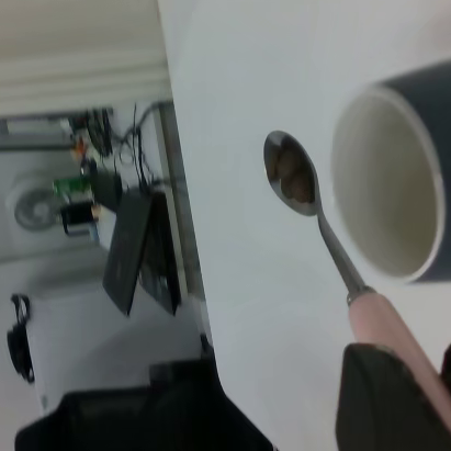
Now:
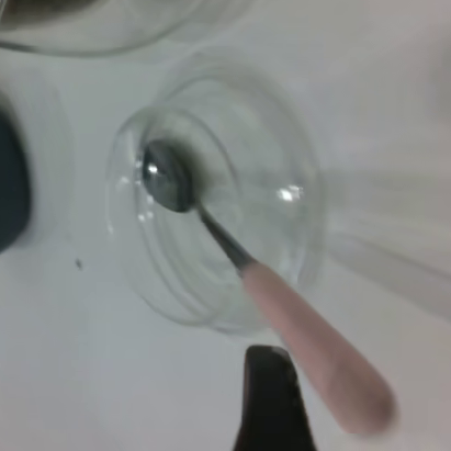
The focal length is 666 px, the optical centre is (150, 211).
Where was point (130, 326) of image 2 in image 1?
out of view
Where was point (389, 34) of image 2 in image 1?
out of view
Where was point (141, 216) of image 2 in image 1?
out of view
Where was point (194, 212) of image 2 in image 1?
out of view
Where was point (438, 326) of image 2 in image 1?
out of view
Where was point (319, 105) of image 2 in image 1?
out of view
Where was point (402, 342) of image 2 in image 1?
out of view
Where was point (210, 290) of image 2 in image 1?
out of view
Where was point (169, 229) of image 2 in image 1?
out of view
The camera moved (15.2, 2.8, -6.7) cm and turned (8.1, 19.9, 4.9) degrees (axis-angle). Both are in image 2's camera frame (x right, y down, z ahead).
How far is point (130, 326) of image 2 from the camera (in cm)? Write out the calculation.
Same point in image 1: out of view, so can't triangulate
Estimated depth ≈ 30.4 cm
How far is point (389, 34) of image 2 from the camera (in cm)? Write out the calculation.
Same point in image 1: out of view, so can't triangulate
Estimated depth ≈ 16.4 cm
